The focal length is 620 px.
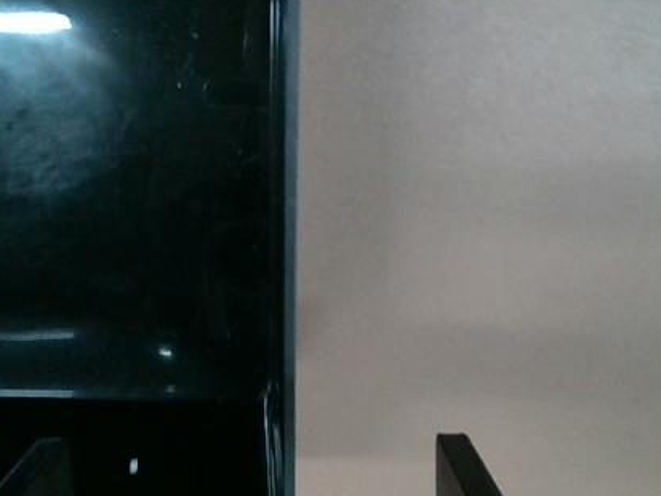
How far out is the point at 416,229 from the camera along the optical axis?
29.8 cm

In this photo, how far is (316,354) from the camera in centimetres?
30.9

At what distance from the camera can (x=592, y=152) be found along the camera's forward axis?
295 mm

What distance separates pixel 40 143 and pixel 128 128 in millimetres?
42

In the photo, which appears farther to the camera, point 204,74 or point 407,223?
point 407,223

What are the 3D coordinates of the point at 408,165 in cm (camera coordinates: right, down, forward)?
(3.6, -3.9, 29.0)

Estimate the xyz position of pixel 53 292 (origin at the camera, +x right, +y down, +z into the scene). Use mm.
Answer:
(-134, 21, 293)

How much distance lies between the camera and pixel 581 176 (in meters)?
0.297

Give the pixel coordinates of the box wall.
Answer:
[285,245]

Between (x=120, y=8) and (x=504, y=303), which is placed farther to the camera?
(x=504, y=303)

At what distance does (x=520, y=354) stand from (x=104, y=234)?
0.212 meters

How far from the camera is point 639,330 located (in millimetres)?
318

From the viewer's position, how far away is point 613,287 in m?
0.312

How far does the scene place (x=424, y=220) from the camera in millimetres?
297

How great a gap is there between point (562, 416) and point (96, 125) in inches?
10.64

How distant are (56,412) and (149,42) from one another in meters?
0.182

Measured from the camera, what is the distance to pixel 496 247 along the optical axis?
30.3 cm

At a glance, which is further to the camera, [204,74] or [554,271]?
[554,271]
